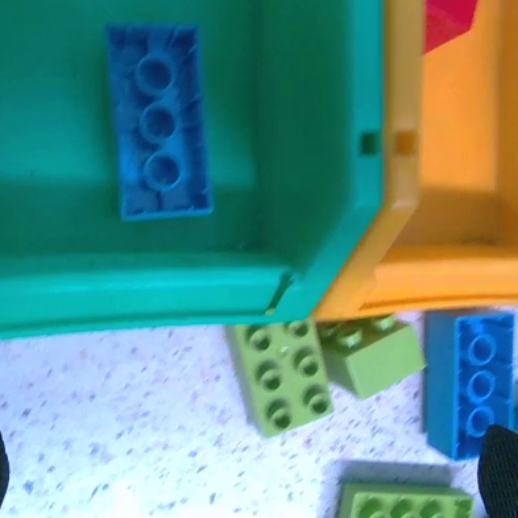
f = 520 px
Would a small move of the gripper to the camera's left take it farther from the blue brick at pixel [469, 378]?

yes

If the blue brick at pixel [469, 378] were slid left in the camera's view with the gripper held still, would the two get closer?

yes

